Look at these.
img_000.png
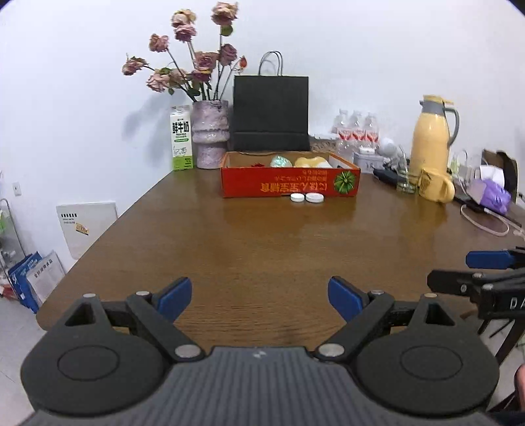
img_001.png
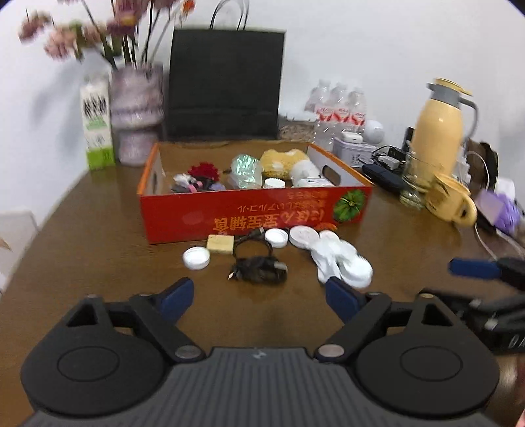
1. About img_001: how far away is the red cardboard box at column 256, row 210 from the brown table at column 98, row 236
9.1 inches
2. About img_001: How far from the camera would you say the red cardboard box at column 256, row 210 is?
12.1 inches
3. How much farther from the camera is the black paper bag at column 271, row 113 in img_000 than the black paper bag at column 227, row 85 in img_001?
11.0 inches
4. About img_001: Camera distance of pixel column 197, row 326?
8.1 inches
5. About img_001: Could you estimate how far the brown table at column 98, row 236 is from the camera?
11.6 inches
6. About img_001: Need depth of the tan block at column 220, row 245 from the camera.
11.4 inches
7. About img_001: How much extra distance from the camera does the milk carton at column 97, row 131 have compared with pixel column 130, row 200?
3.2 inches
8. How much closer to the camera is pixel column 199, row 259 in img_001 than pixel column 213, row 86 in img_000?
19.4 inches
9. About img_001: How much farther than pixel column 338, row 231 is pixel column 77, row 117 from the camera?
5.6 inches
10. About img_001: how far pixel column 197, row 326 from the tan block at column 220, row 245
4.2 inches
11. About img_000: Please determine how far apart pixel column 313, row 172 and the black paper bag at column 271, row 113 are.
13.5 inches
